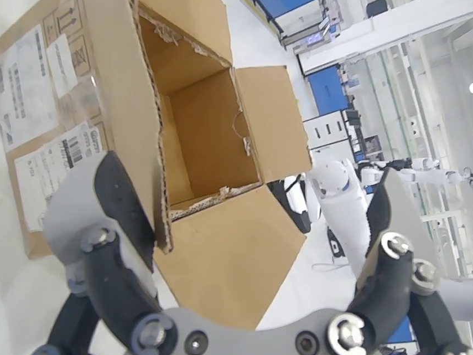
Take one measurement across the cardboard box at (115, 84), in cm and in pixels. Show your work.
Real size ~ 45.2 cm
Endpoints: (8, 31), (293, 173)
Size in pixels = sqrt((293 - 8)**2 + (173 - 31)**2) = 318 px
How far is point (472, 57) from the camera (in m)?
6.514
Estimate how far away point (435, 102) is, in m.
7.226
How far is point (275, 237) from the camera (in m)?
0.386
